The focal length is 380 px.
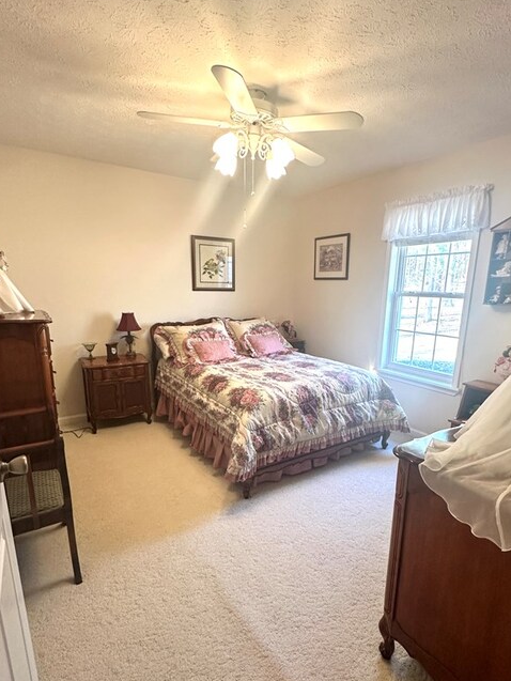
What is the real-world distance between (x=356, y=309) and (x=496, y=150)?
1787 mm

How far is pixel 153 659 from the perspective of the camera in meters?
1.41

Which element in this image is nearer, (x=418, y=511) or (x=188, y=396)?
(x=418, y=511)

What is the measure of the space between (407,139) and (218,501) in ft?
9.70

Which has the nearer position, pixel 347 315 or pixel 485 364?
pixel 485 364

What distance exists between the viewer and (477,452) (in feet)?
3.67

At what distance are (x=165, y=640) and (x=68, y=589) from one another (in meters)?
0.60

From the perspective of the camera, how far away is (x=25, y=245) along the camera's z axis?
3555mm

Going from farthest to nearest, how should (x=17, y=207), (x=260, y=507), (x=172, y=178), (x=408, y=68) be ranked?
(x=172, y=178) > (x=17, y=207) > (x=260, y=507) > (x=408, y=68)

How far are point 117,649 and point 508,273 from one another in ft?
10.6

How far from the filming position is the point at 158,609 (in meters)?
1.65

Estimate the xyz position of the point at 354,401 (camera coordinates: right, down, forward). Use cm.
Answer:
(81, 51, 300)

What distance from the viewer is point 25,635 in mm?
1038

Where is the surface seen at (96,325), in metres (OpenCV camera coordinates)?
(-1.57, -0.12, 3.94)

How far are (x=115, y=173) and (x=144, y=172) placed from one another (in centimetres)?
28

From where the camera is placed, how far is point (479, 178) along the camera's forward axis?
2.91m

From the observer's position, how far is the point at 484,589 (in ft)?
3.35

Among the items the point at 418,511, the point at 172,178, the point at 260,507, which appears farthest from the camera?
the point at 172,178

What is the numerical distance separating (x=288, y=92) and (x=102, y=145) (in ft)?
5.84

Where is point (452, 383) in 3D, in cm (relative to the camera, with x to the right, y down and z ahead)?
(170, 38, 312)

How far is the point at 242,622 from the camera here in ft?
5.12

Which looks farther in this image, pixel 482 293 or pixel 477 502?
pixel 482 293

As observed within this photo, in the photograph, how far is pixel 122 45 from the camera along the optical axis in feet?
6.51
